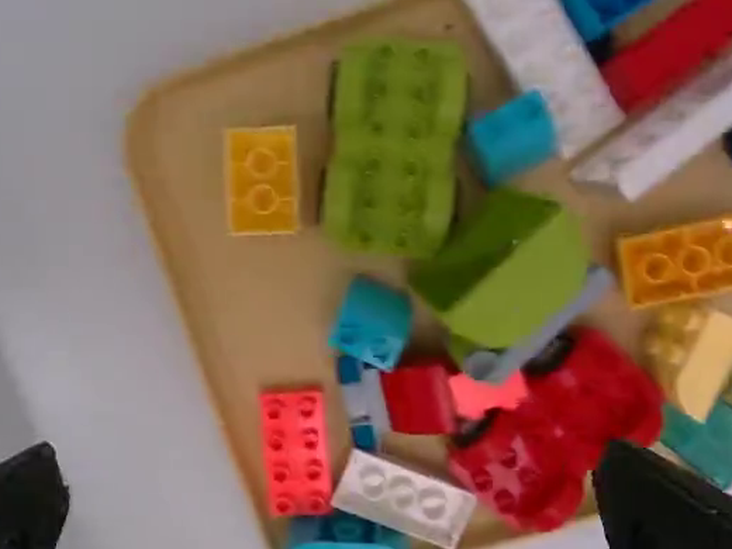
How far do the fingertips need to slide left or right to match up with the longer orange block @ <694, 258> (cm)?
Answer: I'd say 16.2 cm to the right.
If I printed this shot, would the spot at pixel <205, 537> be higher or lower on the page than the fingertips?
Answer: In the shot, the spot at pixel <205, 537> appears lower than the fingertips.
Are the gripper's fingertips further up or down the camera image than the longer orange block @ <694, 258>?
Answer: In the camera image, the gripper's fingertips appear further down.
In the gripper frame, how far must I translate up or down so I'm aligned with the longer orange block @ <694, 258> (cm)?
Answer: Shift 2.8 cm down.
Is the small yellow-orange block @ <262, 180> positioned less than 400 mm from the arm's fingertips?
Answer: Yes.
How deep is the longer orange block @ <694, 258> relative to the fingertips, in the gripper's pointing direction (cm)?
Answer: 15.0 cm in the pointing direction.
